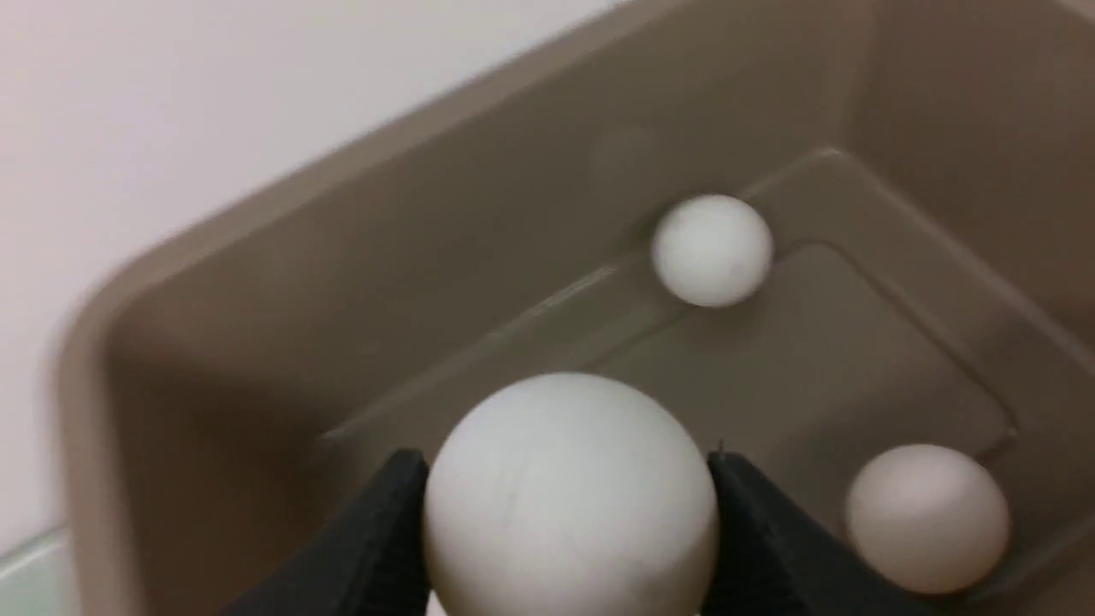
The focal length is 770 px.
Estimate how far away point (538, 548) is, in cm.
9.4
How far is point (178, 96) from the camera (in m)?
0.202
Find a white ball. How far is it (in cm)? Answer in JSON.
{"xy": [571, 523], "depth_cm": 9.5}
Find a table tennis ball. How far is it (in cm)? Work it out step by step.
Position in the image: (713, 236)
Endpoints: (671, 292), (754, 209)
Span in the image = sqrt((754 - 671)^2 + (292 - 209)^2) = 117 px
Physical span: about 4.1 cm
Distance = focal length * physical span / span in the image = 770 * 4.1 / 117 = 27.0 cm
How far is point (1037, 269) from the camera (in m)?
0.265
